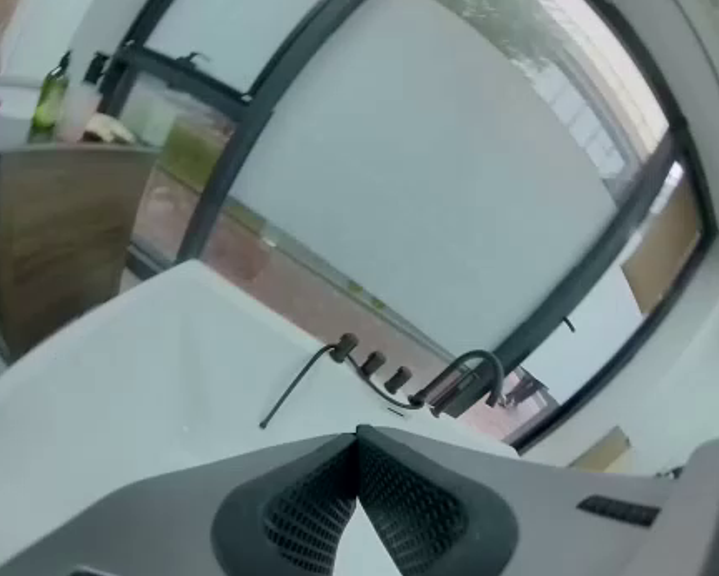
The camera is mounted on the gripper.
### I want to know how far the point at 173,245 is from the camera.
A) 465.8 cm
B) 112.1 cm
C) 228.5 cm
B) 112.1 cm

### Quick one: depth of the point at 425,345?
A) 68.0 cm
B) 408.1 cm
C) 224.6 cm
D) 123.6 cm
D) 123.6 cm

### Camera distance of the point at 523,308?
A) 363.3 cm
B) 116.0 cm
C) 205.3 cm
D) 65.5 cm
B) 116.0 cm

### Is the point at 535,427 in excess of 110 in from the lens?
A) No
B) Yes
A) No

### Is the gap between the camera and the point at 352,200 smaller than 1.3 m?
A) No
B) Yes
B) Yes

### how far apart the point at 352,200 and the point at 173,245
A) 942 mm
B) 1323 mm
A) 942 mm

